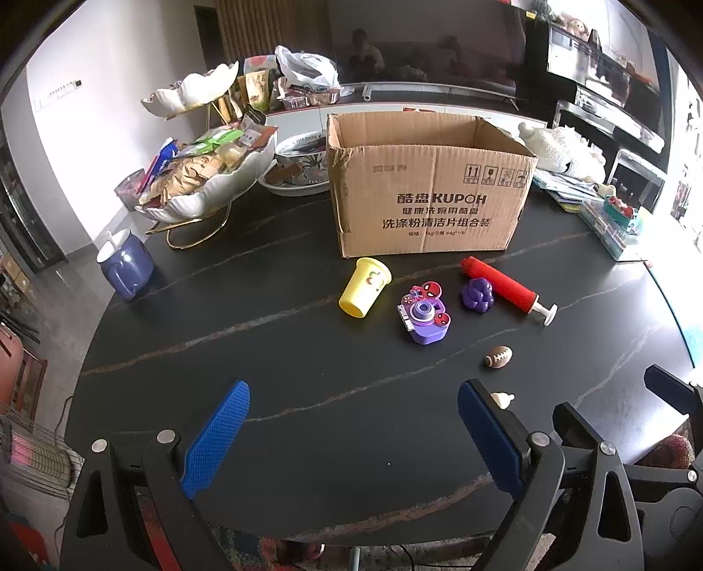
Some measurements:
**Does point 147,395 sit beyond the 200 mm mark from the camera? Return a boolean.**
true

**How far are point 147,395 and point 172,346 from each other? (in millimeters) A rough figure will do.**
74 mm

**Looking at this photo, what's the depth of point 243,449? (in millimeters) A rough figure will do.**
215 mm

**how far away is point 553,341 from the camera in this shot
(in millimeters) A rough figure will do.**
249 mm

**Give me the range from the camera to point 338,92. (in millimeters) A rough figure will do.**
1110 mm

